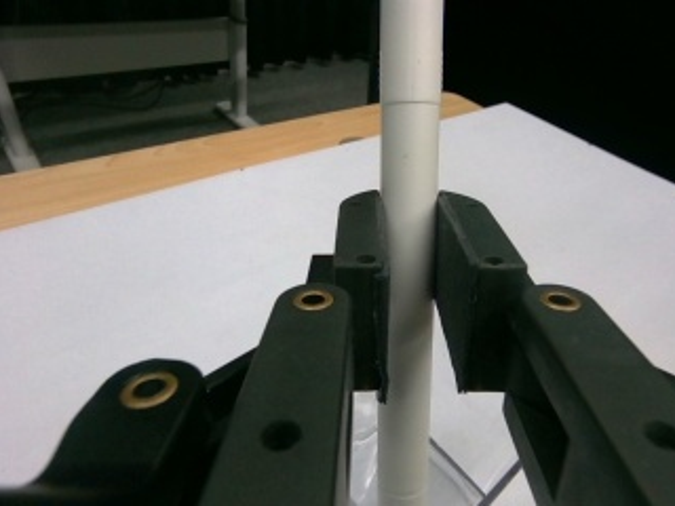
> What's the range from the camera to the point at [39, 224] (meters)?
It's 0.309m away.
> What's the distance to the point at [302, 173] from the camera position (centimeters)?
It's about 39.7cm away.
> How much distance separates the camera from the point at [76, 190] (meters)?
I'd say 0.366m.
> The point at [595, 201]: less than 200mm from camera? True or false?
False.
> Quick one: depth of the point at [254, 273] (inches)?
Maybe 11.7in.
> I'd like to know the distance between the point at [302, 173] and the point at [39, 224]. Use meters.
Best guess: 0.190m.
